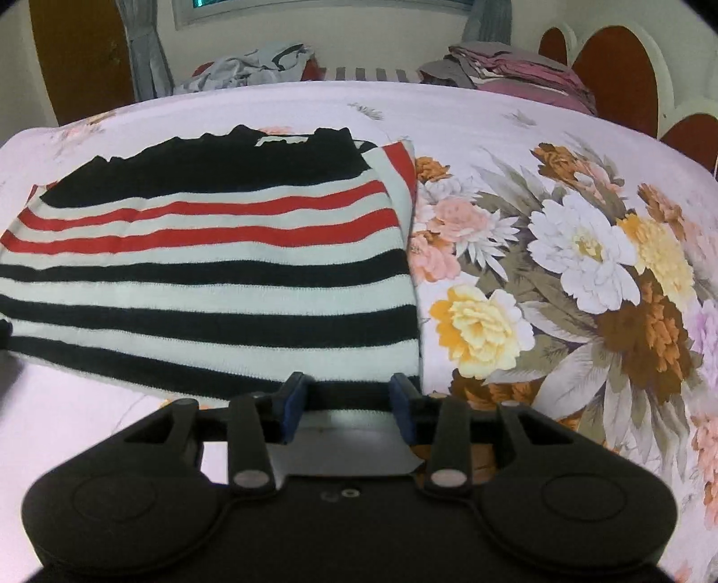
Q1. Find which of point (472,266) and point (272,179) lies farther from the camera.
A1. point (272,179)

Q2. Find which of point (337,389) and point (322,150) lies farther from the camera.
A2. point (322,150)

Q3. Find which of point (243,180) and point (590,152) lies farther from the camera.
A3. point (590,152)

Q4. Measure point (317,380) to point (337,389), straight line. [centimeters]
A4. ~1.1cm

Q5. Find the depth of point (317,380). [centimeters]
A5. ~15.9cm

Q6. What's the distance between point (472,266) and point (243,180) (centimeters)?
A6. ~19.5cm

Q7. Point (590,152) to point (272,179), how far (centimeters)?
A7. ~41.8cm

